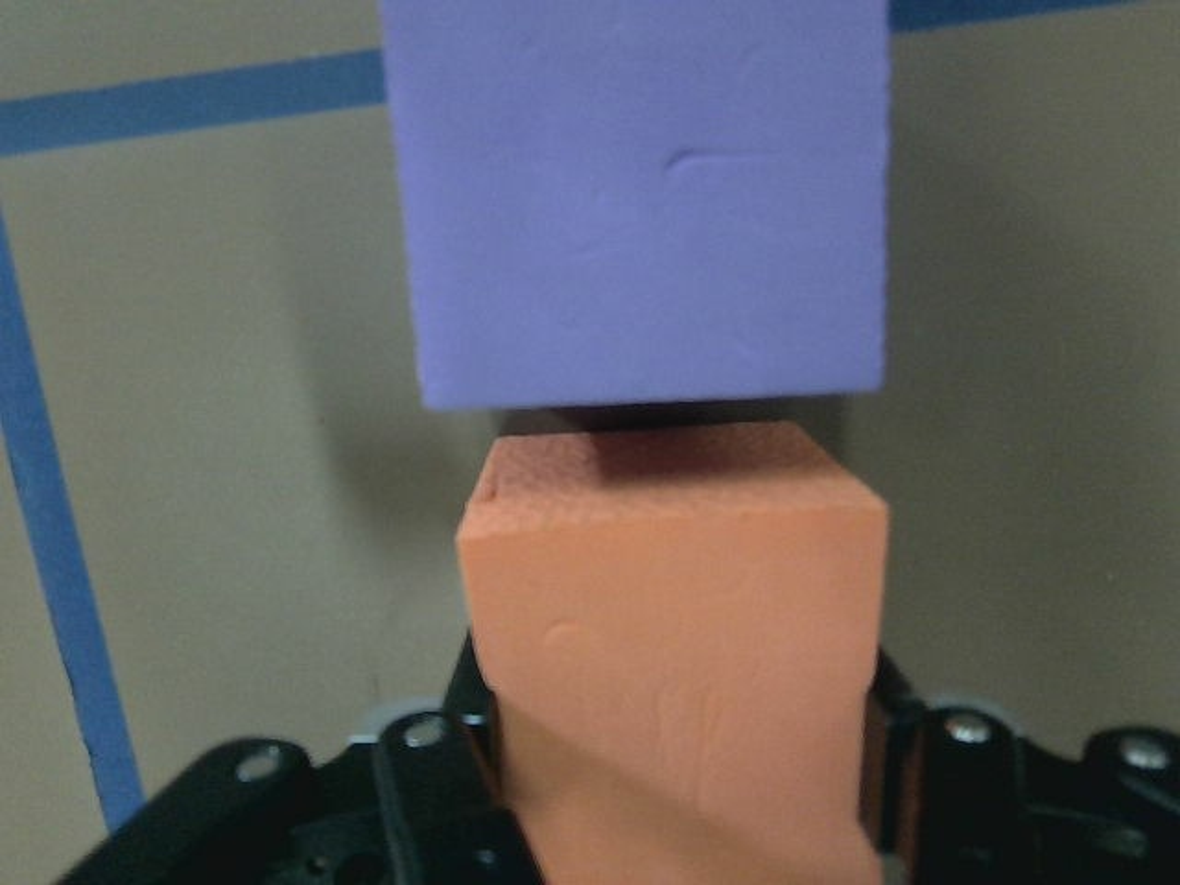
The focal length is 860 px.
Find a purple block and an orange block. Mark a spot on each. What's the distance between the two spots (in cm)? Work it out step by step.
Purple block: pixel (646, 179), depth ≈ 10.6 cm
Orange block: pixel (673, 585), depth ≈ 11.5 cm
Offset across the image ≈ 5.2 cm
Depth offset = 11.5 − 10.6 = 0.9 cm
Straight-line distance = √(offset across the image² + depth offset²) = √(5.2² + 0.9²) = 5.3 cm
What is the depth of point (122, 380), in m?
0.171
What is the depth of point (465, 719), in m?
0.115
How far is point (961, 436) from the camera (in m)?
0.176
